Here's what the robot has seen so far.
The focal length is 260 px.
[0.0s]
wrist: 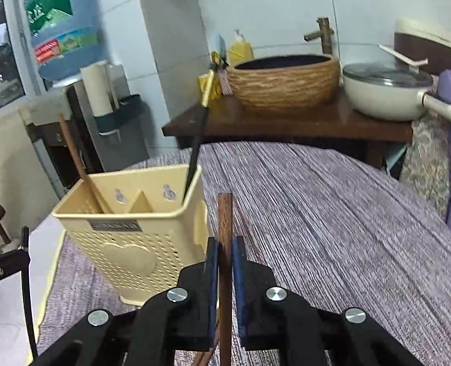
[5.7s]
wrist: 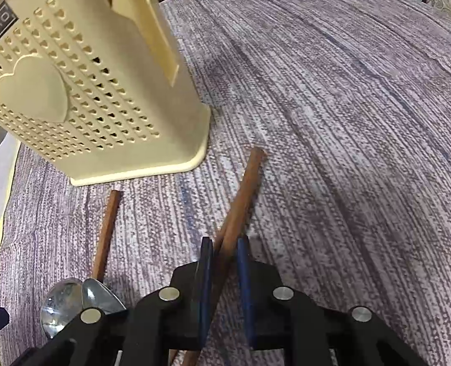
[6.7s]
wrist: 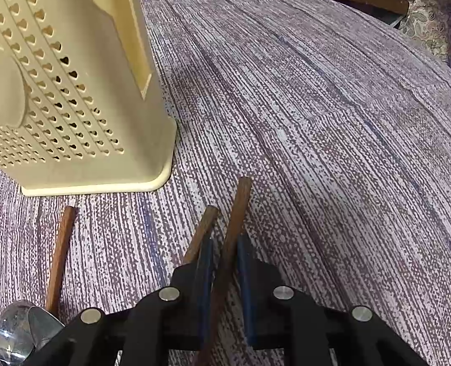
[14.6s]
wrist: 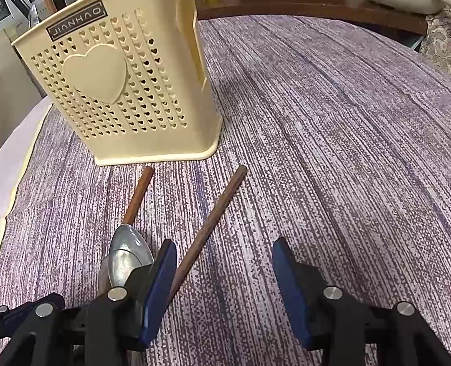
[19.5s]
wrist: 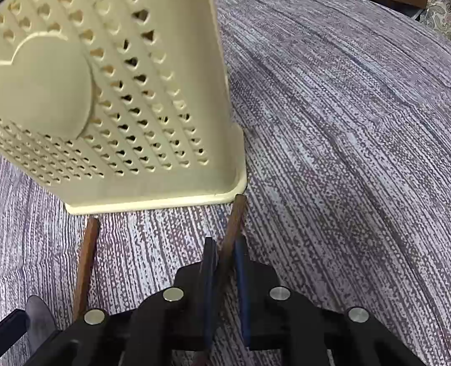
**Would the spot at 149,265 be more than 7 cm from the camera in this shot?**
yes

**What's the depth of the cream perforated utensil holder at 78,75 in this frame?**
7.0 cm

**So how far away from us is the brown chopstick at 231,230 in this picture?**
13.5 cm

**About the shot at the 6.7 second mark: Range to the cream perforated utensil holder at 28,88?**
8.0 cm

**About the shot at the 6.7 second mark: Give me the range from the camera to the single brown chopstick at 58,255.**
12.9 cm

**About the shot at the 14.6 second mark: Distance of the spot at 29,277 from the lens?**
17.3 cm

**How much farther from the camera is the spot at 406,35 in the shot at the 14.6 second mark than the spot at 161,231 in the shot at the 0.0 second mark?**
26.0 cm

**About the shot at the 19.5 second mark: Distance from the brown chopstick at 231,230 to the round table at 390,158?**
11.2 cm

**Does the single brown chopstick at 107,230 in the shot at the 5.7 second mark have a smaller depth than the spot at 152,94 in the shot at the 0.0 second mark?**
yes

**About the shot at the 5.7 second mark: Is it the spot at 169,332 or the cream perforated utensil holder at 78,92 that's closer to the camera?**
the spot at 169,332

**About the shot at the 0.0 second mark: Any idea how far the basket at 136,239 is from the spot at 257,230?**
20.4 cm

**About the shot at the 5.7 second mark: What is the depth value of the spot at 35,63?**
8.9 cm

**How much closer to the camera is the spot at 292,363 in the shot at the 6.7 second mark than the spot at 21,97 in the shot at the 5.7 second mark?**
5.6 cm

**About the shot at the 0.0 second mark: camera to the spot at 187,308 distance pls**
7.3 cm

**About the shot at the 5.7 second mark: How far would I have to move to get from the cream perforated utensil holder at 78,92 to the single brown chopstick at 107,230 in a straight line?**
9.5 cm

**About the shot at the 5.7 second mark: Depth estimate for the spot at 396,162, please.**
12.8 cm

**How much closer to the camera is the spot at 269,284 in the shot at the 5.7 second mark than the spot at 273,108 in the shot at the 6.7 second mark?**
9.5 cm

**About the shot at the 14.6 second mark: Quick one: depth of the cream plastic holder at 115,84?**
16.4 cm

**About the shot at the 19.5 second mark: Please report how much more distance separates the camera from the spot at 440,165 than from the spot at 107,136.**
3.0 cm

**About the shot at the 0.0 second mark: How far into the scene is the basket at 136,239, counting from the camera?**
20.3 cm

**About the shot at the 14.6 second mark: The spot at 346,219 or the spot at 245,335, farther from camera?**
the spot at 346,219

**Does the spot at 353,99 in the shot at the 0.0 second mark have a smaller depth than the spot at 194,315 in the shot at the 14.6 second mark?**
no

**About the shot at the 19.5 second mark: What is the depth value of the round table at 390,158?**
14.1 cm

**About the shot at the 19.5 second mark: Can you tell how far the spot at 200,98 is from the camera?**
8.6 cm

